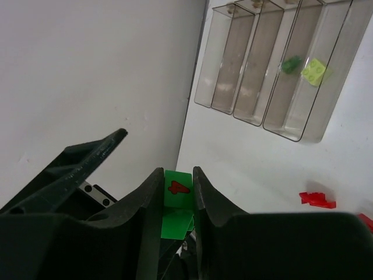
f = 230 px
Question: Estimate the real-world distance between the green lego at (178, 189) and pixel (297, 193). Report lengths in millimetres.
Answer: 346

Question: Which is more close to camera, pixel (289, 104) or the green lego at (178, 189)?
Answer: green lego at (178, 189)

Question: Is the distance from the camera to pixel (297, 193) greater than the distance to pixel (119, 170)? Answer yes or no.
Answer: No.

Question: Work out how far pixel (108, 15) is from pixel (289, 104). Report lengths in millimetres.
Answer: 531

